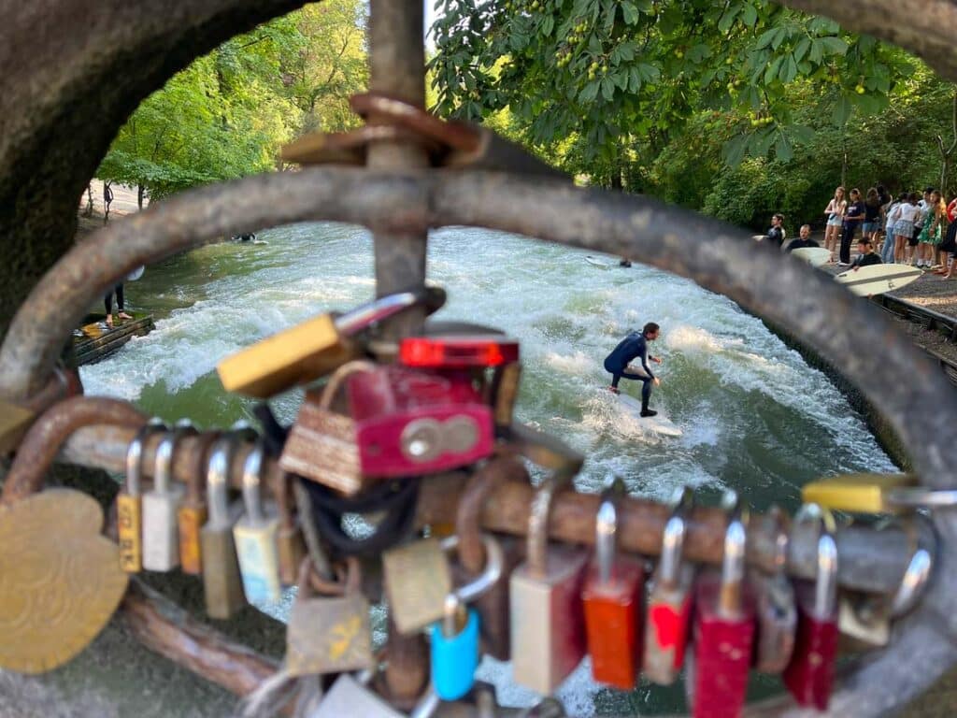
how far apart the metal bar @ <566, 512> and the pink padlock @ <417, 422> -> 2.3 inches
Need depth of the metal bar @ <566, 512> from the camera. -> 11.9 inches
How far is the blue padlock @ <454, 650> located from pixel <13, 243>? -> 9.6 inches
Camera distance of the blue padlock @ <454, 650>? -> 12.5 inches
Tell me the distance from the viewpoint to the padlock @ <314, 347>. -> 11.6 inches
